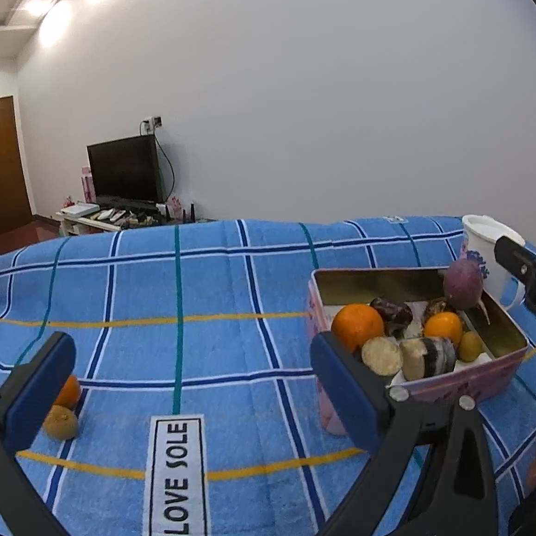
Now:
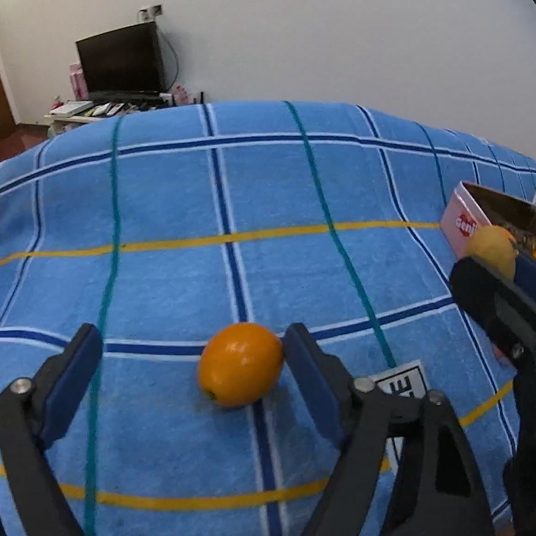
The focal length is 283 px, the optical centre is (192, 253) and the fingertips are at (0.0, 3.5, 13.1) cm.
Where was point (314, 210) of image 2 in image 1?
[170, 308]
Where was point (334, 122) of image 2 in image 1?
[207, 239]
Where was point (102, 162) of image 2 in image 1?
[48, 269]
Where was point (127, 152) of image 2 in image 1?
[62, 264]
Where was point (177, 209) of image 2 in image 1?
[82, 304]
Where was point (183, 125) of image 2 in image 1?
[99, 247]
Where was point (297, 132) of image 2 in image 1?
[173, 250]
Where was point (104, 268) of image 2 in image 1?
[35, 333]
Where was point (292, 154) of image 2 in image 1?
[164, 268]
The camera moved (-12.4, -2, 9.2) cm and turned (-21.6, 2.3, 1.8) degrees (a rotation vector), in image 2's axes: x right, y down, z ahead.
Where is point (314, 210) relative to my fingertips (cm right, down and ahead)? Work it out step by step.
In image 1: (170, 308)
Lens distortion: small
With the camera's turn undone = (170, 308) rotated by (21.6, -2.3, -1.8) degrees = (158, 201)
Parallax in x = 158 - 314 = -156 px
Pixels from centre = 158 - 192 = -34 px
Depth = (focal length × move right - pixels from centre × move ahead) / parallax = (283 × (-12.4) - (-34) × 9.2) / (-156) = (-3509.2 - (-312.8)) / (-156) = -3196.4 / (-156) = 20.5 cm
Right of the camera ≈ 9.5 cm
Down from the camera ≈ -3.4 cm
From the fingertips = (right, down, depth) - fingertips = (9.5, -3.4, 20.5) - (0.0, 3.5, 13.1) = (9.5, -6.9, 7.4) cm
Between the fingers? no
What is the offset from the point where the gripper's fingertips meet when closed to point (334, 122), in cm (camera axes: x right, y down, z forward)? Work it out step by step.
In image 1: (207, 239)
Lens distortion: too large to triangulate
Estimated depth ≈ 21.1 cm
Right of the camera ≈ 12.7 cm
Down from the camera ≈ -11.8 cm
From the fingertips = (right, down, depth) - fingertips = (12.7, -11.8, 21.1) - (0.0, 3.5, 13.1) = (12.7, -15.3, 8.0) cm
Between the fingers? no
